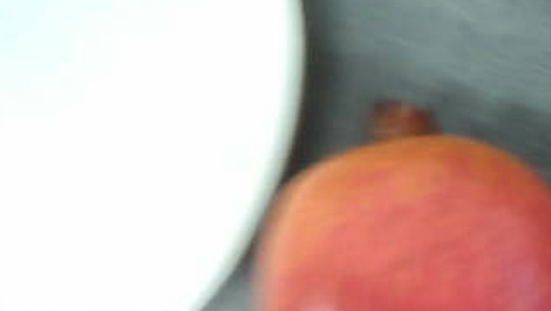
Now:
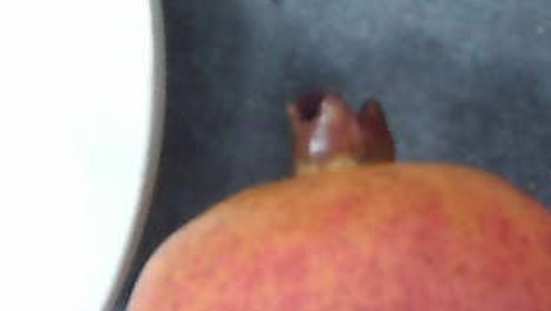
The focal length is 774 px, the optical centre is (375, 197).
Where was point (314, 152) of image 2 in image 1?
[392, 133]
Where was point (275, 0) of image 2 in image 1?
[369, 59]
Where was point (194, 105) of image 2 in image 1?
[311, 124]
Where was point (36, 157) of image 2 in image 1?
[203, 154]
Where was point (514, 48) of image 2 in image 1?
[522, 92]
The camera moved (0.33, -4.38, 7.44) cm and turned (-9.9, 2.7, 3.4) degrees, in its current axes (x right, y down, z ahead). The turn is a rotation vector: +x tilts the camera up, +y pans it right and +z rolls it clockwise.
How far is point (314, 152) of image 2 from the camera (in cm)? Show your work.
Same point in image 1: (392, 133)
Lens distortion: small
Without the rotation = (392, 133) rotated by (9.9, -2.7, -3.4) degrees = (347, -5)
Parallax in y = -5 − 152 = -157 px
Pixels from centre = -5 − 197 = -202 px
Depth = (focal length × move down − pixels from centre × move ahead) ÷ parallax = (774 × (-4.38) − (-202) × 7.44) ÷ (-157) = (-3390.12 − (-1502.88)) ÷ (-157) = -1887.24 ÷ (-157) = 12.0 cm
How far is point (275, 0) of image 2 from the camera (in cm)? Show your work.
Same point in image 1: (369, 59)
Lens distortion: small
Without the rotation = (369, 59) rotated by (9.9, -2.7, -3.4) degrees = (319, -83)
Parallax in y = -83 − 0 = -83 px
Pixels from centre = -83 − 197 = -280 px
Depth = (focal length × move down − pixels from centre × move ahead) ÷ parallax = (774 × (-4.38) − (-280) × 7.44) ÷ (-83) = (-3390.12 − (-2083.2)) ÷ (-83) = -1306.92 ÷ (-83) = 15.7 cm
